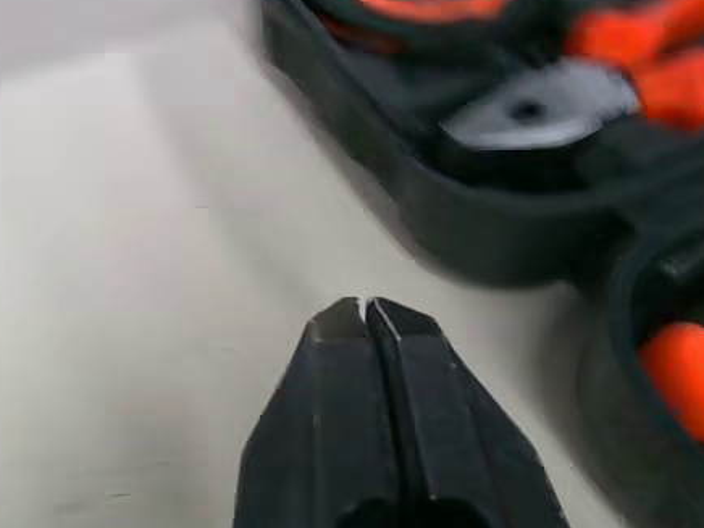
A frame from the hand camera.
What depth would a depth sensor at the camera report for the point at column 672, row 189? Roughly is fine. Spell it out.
One hundred thirty-two millimetres
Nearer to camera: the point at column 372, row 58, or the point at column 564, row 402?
The point at column 564, row 402
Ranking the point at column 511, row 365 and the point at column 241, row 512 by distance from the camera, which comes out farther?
The point at column 511, row 365
